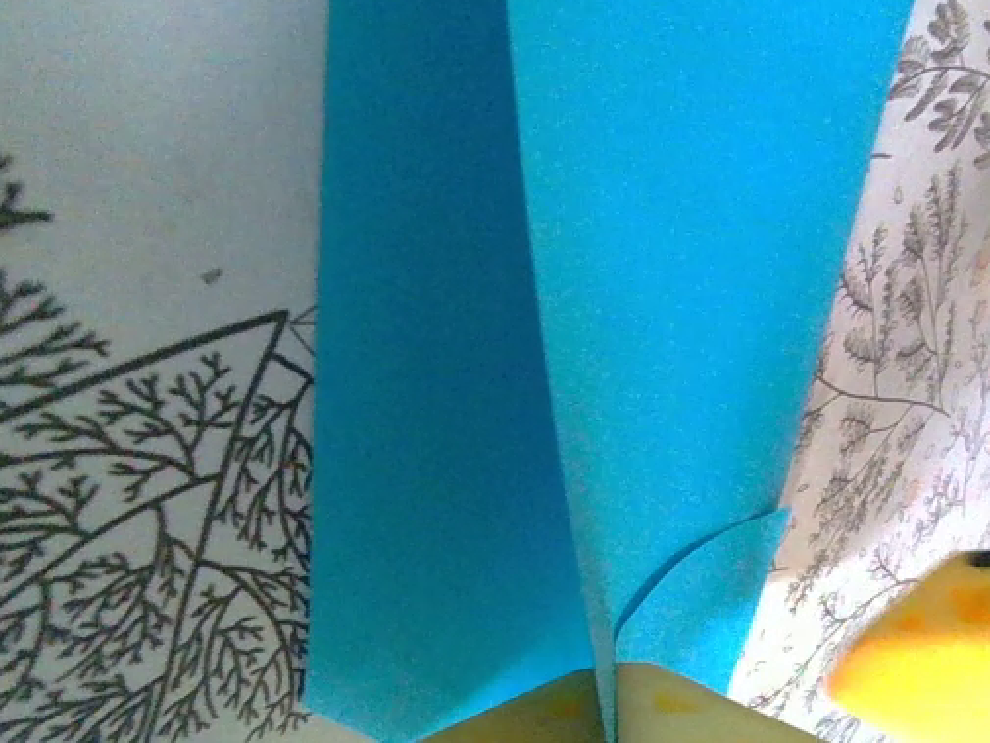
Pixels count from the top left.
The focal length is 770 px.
Relative to the hand, does the paper at pixel column 694, row 249 fall on the left or right?
Answer:
Right
How far forward along the tool axis does the paper at pixel column 694, row 249 sit relative to the gripper's fingertips?
Answer:
Approximately 0.031 meters
What up/down adjustment of the end effector, in its own frame, centers it on the paper at pixel column 694, row 249?
Answer:
Up: 0.049 meters
